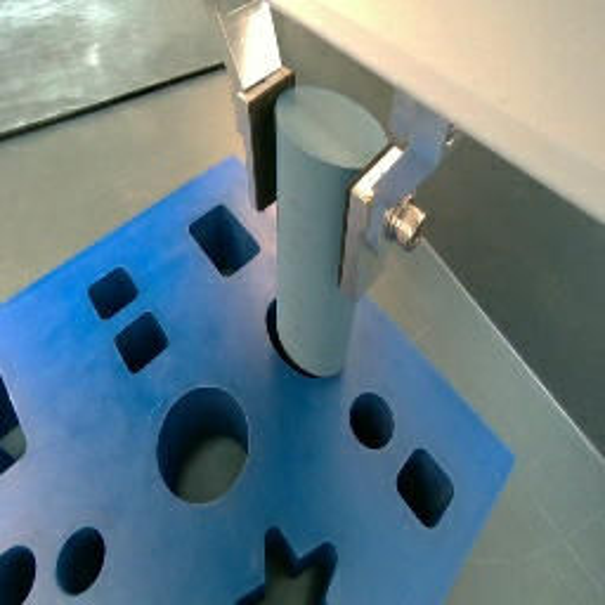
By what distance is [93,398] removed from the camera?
18.1 cm

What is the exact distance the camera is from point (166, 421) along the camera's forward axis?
181mm

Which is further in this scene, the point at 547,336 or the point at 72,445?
the point at 547,336

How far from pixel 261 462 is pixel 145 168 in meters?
0.249

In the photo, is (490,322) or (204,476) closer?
(204,476)

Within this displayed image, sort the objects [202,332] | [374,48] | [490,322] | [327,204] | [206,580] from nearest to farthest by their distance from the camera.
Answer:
[374,48], [327,204], [206,580], [202,332], [490,322]

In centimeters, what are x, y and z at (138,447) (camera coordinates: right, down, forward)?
(-7.4, 5.1, 17.2)

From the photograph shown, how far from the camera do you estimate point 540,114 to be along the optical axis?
0.062 metres

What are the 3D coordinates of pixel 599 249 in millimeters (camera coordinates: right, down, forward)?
(181, -24, 219)

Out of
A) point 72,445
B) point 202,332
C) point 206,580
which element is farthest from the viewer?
point 202,332

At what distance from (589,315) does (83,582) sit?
0.298 m

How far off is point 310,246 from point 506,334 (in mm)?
206

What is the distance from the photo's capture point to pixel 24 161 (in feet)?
1.074

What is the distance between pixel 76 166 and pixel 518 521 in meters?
0.395

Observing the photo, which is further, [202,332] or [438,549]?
[202,332]

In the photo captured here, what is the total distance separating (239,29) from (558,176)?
0.100m

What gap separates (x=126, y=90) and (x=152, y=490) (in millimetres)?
328

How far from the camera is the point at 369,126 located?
0.124 m

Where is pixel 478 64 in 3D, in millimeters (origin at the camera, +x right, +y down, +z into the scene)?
(33, -32, 66)

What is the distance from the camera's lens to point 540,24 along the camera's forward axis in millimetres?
61

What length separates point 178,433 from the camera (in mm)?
198

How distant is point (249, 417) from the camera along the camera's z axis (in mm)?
182

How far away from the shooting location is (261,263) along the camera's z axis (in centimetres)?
22.7
